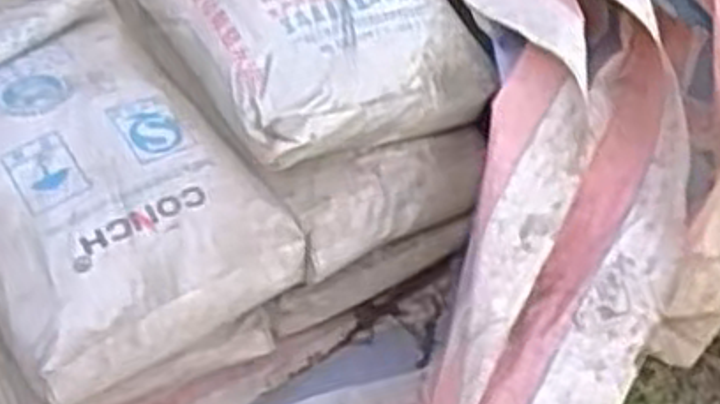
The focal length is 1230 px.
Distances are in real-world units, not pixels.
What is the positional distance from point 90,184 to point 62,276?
13.2 cm

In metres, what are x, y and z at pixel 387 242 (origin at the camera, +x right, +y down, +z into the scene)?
(0.040, 0.058, 1.773)

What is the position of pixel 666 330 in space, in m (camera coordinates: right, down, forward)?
(0.475, 0.200, 1.904)

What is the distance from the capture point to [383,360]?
1.849 meters

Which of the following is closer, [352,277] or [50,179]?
[50,179]

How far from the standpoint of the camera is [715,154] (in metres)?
1.759

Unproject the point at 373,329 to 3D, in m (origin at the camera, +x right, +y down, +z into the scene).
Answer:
(0.021, 0.195, 1.894)

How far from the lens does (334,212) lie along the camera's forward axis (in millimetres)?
1676

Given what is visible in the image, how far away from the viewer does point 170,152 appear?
1632 mm

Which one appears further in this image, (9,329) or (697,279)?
(697,279)

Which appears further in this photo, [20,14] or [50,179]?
[20,14]

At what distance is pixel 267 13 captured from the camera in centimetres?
162.9

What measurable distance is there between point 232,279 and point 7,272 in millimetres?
279

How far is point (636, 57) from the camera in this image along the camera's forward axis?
1.752m

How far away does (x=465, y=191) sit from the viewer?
5.967 ft

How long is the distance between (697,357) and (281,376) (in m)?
0.660

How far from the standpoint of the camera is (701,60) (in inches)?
78.07

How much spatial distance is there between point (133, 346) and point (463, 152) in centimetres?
56.7

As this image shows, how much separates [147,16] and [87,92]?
148 mm

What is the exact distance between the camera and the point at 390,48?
1.649 m

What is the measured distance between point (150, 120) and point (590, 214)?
2.011 ft
